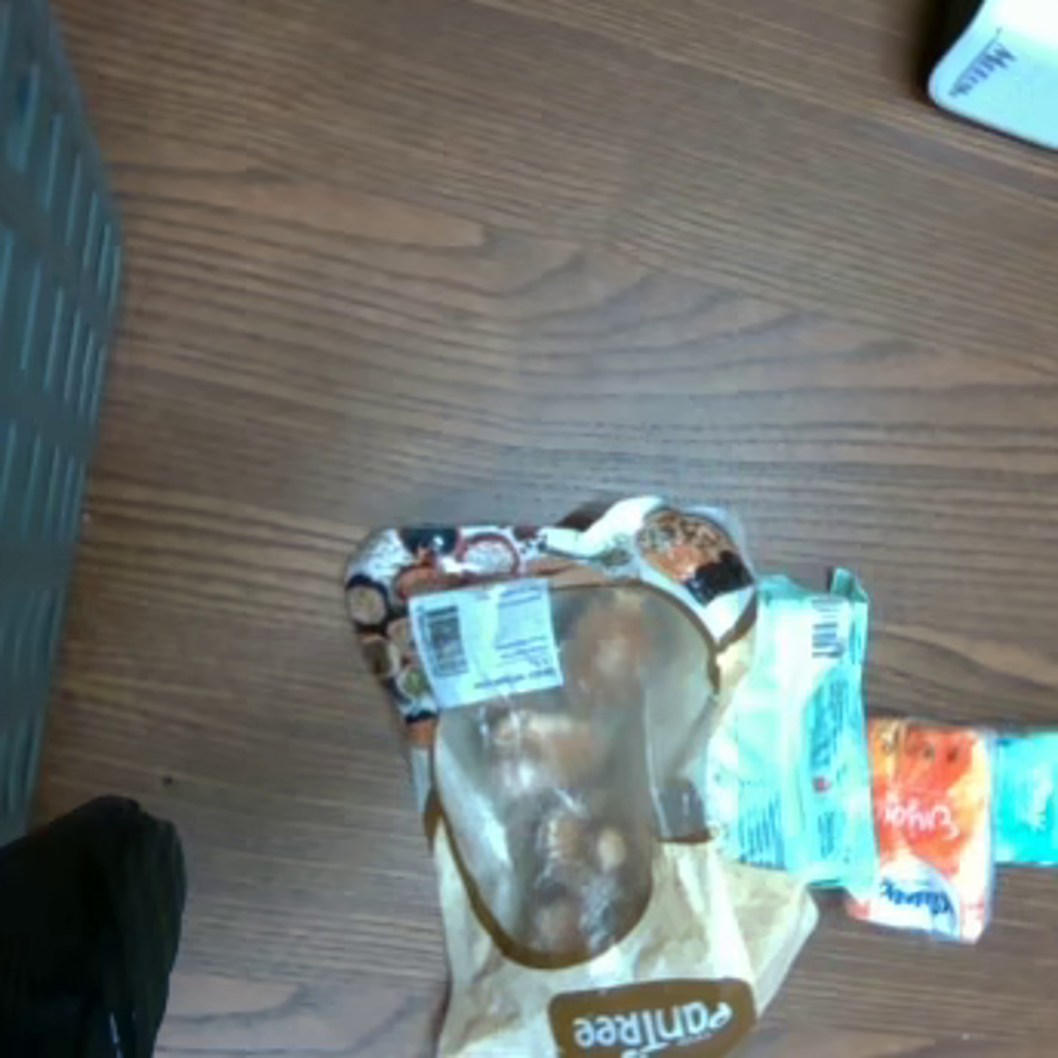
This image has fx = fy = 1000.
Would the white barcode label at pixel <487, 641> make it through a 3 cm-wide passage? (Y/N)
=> N.
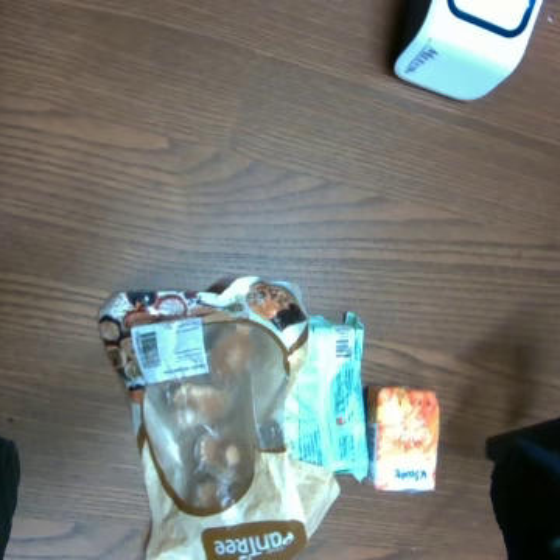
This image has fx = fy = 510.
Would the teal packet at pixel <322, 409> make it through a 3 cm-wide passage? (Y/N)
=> N.
